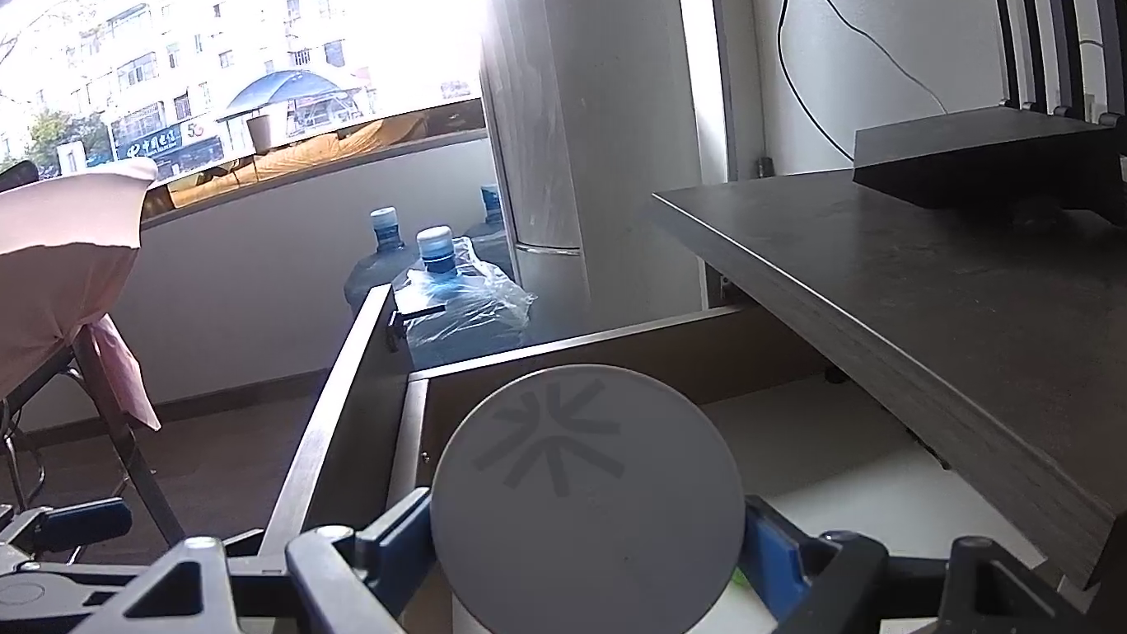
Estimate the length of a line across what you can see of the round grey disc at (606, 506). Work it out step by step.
True span ≈ 6.7 cm
Edge pixels: (443, 572), (733, 456)
Span in the image = √((733 − 443)² + (572 − 456)²) = 312 px
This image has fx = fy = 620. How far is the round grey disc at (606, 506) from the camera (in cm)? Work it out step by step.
Distance from the camera = focal length × true span ÷ span in the image = 620 × 6.7 ÷ 312 = 13.3 cm
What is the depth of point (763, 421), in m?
0.435
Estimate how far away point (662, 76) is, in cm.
93.0
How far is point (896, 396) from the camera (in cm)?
18.4
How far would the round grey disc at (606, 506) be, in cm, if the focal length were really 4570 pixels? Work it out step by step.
Distance from the camera = focal length × true span ÷ span in the image = 4570 × 6.7 ÷ 312 = 98.1 cm
